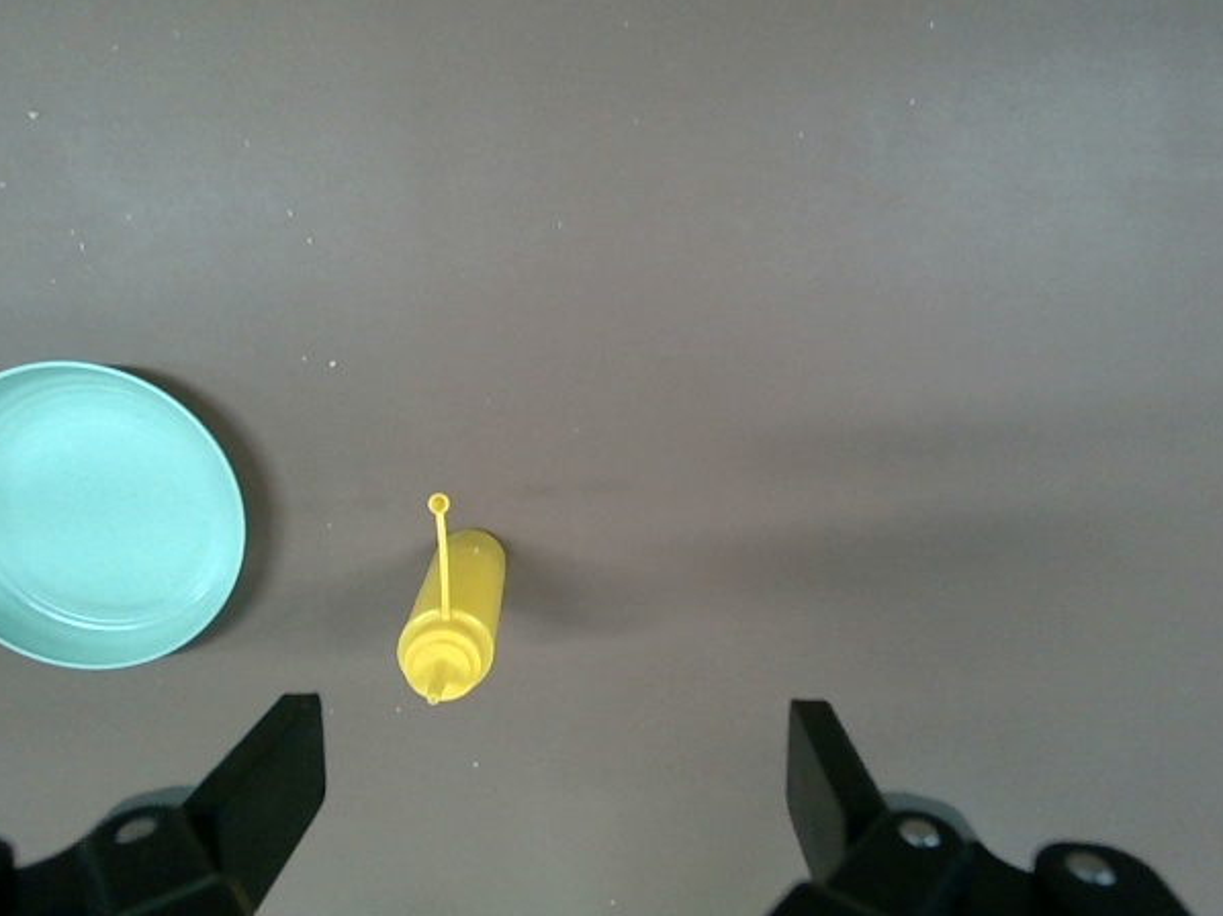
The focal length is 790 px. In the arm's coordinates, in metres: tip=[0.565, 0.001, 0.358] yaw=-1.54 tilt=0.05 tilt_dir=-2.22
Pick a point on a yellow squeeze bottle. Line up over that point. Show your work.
Yellow squeeze bottle: at (444, 645)
Spot straight below the gripper: (572, 440)
Offset right in the picture ≈ -0.062 m
Offset up in the picture ≈ -0.076 m
Picture right, in the arm's axes = (cos(yaw), sin(yaw)) = (cos(-1.54), sin(-1.54)) = (0.031, -1.000)
Picture up, in the arm's axes = (-sin(yaw), cos(yaw)) = (1.000, 0.031)
Move = offset right × picture right + offset up × picture up = -0.062 × (0.031, -1.000) + (-0.076) × (1.000, 0.031) = (-0.078, 0.060) m
New position = tip + move = (0.565, 0.001) + (-0.078, 0.060) = (0.487, 0.061) m
Distance to move = √((-0.078)² + 0.060²) = 0.098 m
Lined up already (within 0.02 m)? 0.098 ≥ 0.02, so no
